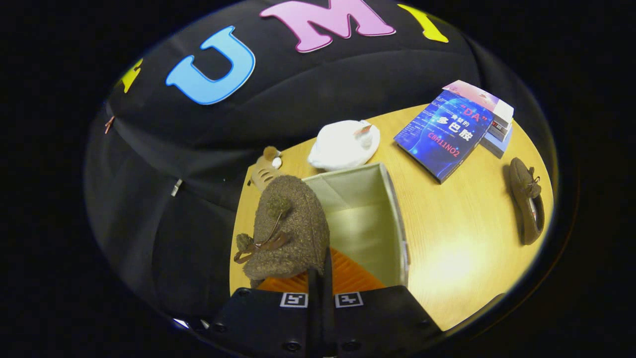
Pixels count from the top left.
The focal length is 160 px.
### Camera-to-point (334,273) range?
About 9.7 centimetres.

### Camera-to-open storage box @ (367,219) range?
About 33.1 centimetres.

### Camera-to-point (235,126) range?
About 54.6 centimetres.

